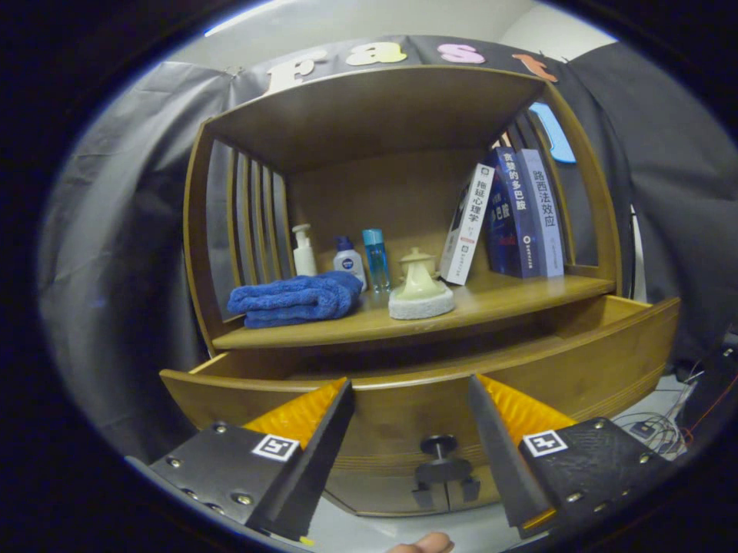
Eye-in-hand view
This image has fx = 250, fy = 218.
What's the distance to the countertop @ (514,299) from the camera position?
256 millimetres.
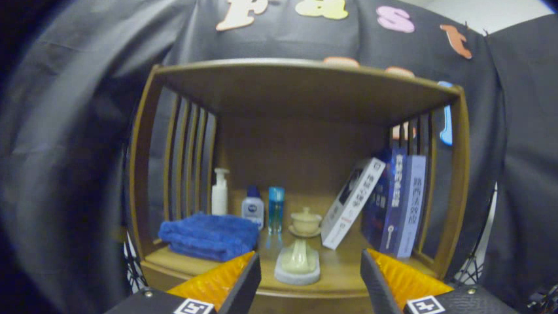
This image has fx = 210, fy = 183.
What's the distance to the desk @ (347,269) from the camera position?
334 millimetres.
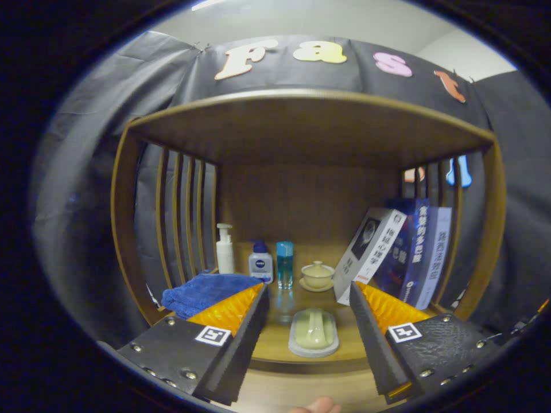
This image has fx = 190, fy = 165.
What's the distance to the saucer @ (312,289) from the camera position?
403 millimetres.
